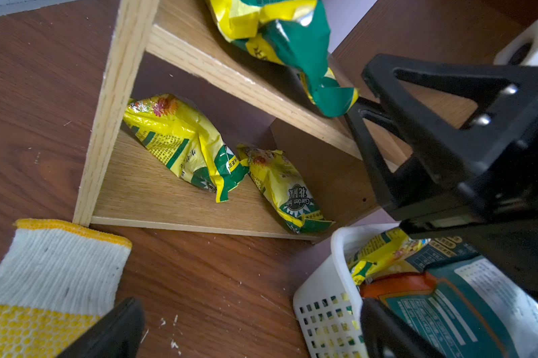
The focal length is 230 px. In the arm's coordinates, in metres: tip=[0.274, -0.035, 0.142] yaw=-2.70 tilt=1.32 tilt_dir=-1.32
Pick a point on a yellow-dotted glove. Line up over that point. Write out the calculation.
Yellow-dotted glove: at (30, 279)
Where the gripper would land: (146, 348)
Error right in the picture ≈ -0.086 m
Error up in the picture ≈ 0.025 m
Picture right, in the arm's axes = (cos(yaw), sin(yaw)) = (cos(-2.70), sin(-2.70)) = (-0.904, -0.427)
Picture up, in the arm's axes = (-sin(yaw), cos(yaw)) = (0.427, -0.904)
Move = error right × picture right + error up × picture up = -0.086 × (-0.904, -0.427) + 0.025 × (0.427, -0.904) = (0.088, 0.014) m
New position = tip + move = (0.274, -0.035) + (0.088, 0.014) = (0.362, -0.021) m
Length of the move = √(0.088² + 0.014²) = 0.089 m
Lined up before the move (within 0.02 m)? 0.089 ≥ 0.02, so no
